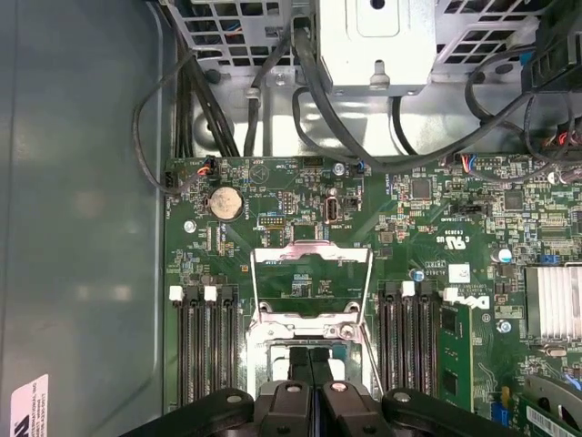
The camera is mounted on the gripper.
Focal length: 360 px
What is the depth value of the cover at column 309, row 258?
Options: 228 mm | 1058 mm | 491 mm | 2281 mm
228 mm
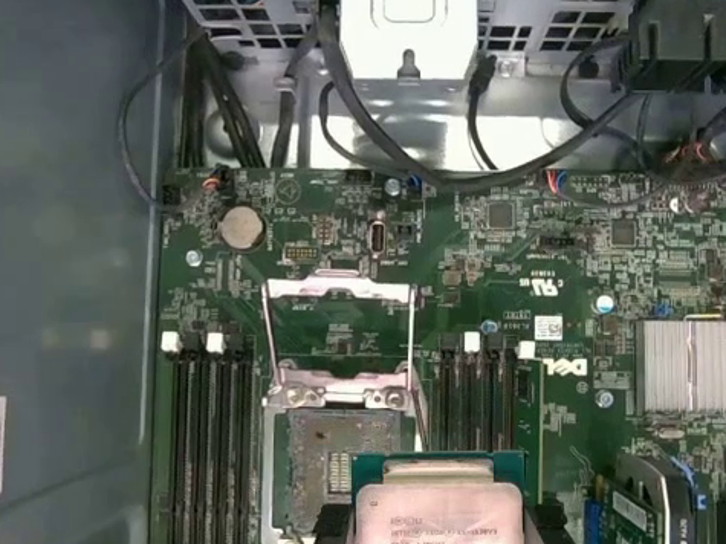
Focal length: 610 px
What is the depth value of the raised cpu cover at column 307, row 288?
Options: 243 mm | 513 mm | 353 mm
243 mm
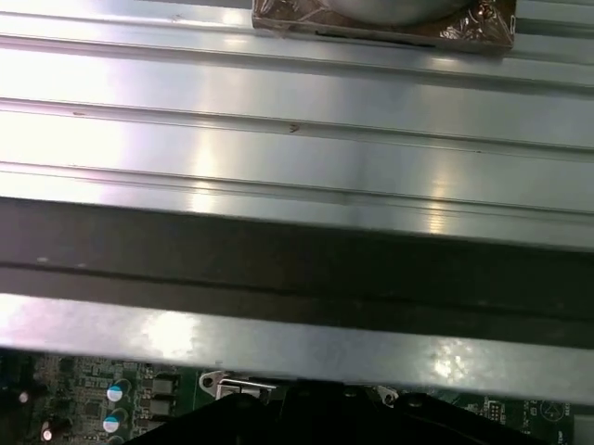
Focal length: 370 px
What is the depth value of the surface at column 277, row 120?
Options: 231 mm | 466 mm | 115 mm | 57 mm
231 mm
